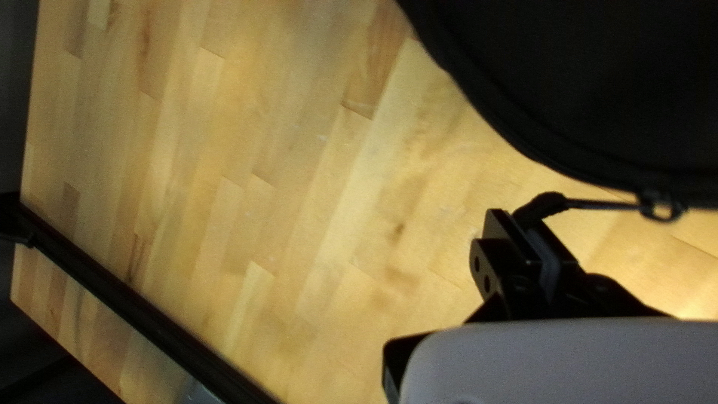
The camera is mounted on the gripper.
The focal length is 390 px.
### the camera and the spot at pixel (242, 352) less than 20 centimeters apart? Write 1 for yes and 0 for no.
0

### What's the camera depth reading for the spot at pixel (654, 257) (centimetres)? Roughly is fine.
Around 23 centimeters

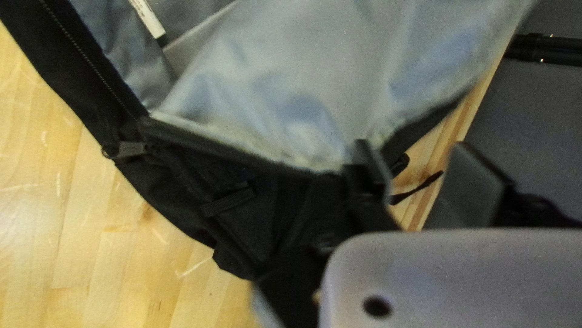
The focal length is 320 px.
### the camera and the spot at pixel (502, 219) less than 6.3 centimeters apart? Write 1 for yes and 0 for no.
0

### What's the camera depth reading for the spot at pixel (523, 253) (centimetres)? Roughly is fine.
Around 8 centimeters

